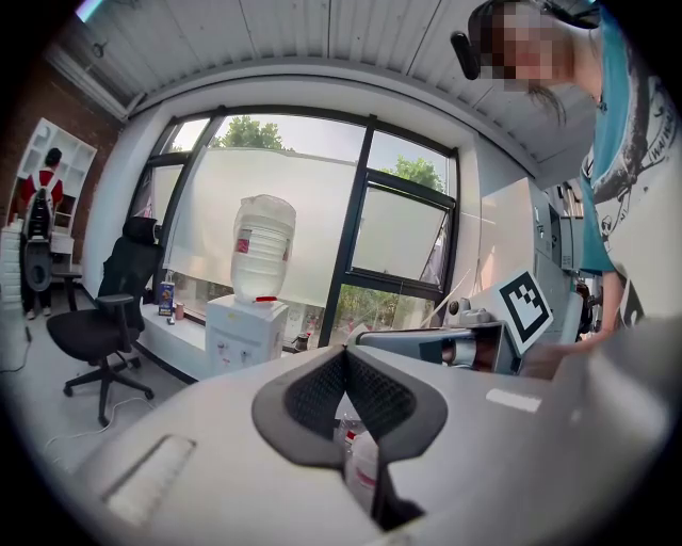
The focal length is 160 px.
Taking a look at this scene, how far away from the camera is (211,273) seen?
1.132 meters

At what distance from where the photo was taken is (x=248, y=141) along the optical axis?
1170 millimetres

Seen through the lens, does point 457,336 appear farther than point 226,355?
No

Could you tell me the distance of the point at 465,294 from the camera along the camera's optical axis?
100.4 cm

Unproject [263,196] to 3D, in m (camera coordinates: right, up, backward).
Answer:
(-0.328, 0.301, -0.593)

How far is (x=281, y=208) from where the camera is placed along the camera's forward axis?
63.4cm

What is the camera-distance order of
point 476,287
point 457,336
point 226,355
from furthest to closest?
point 476,287 > point 226,355 > point 457,336

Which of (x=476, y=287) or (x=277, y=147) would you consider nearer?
(x=476, y=287)

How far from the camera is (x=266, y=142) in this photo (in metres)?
1.181

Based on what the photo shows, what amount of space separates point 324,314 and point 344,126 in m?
1.660

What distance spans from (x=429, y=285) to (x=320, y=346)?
0.964 m

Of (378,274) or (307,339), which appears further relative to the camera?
(378,274)

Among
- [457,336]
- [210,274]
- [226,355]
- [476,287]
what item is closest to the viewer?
[457,336]

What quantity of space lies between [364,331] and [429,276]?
1.358 m

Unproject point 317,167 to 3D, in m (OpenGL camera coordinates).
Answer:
(-0.215, 0.841, -1.194)

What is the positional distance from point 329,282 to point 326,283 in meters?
0.025

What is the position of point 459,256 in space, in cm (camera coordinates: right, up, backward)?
(94.4, 10.5, -113.3)

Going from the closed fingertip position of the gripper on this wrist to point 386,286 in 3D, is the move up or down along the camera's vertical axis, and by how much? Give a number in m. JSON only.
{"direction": "down", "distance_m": 0.071}

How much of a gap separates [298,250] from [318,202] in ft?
1.331

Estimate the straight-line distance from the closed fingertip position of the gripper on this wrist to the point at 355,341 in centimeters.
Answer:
3.7

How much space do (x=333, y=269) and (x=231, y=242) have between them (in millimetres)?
856

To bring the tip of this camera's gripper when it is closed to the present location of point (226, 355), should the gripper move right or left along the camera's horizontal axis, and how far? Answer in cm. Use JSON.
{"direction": "left", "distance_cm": 49.8}

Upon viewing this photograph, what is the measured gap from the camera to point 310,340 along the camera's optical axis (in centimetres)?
119.5

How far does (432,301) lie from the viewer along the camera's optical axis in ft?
4.312

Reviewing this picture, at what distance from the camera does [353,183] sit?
1.136 m

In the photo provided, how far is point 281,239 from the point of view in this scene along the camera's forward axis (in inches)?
25.44

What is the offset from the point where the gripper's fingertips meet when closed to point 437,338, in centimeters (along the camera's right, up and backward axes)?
(6.9, -0.3, -0.4)
